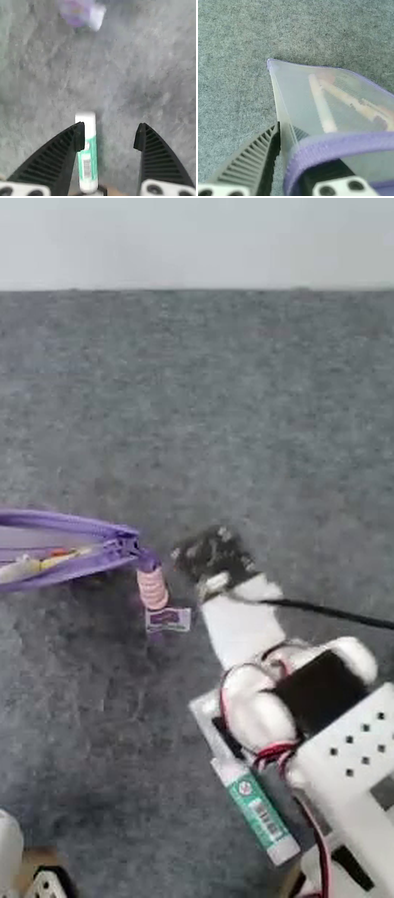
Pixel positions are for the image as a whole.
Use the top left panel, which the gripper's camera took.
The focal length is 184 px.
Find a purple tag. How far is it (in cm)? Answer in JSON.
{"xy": [81, 10], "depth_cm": 17.4}
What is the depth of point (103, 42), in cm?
17.7
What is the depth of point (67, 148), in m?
0.104
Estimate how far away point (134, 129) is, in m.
0.191
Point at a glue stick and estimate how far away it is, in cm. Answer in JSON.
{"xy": [86, 163], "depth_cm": 17.9}
